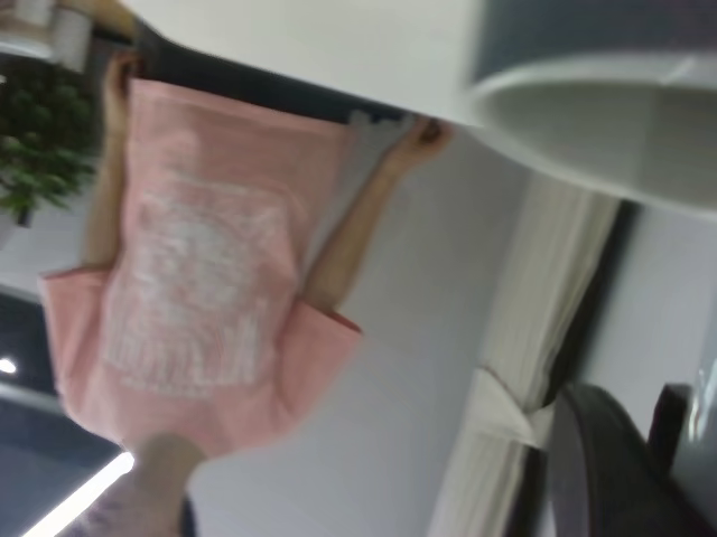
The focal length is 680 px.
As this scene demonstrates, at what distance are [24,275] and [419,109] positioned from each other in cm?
365.0

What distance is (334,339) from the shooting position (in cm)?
108.0

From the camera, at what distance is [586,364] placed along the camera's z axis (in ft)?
3.427

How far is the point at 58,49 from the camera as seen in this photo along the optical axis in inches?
148.32

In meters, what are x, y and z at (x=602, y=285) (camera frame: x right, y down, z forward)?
(0.356, 0.014, 1.040)

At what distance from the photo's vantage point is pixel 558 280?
104.6cm

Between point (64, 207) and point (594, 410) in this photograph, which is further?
point (64, 207)

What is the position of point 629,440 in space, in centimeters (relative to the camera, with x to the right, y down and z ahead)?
(4.1, 2.6, 10.8)

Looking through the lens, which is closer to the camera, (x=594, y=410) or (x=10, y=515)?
(x=594, y=410)

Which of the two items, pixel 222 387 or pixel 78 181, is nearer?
pixel 222 387

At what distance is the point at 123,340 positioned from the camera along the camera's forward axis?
101.8 centimetres

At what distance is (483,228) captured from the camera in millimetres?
1427

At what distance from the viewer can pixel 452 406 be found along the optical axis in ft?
4.702

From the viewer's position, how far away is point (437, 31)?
15.61 inches

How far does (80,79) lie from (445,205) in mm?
3028

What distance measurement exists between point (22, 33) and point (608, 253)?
3.779m

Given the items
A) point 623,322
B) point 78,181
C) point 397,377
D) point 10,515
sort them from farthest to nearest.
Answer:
point 78,181 → point 10,515 → point 397,377 → point 623,322

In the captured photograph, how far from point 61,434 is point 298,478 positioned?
2.128m

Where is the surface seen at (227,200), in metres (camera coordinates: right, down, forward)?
(-0.202, -0.111, 1.006)

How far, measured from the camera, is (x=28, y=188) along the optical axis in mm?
3773

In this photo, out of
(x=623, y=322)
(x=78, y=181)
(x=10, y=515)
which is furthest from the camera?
(x=78, y=181)

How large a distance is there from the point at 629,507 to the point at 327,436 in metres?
1.427

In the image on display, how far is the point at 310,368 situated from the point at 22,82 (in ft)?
11.350
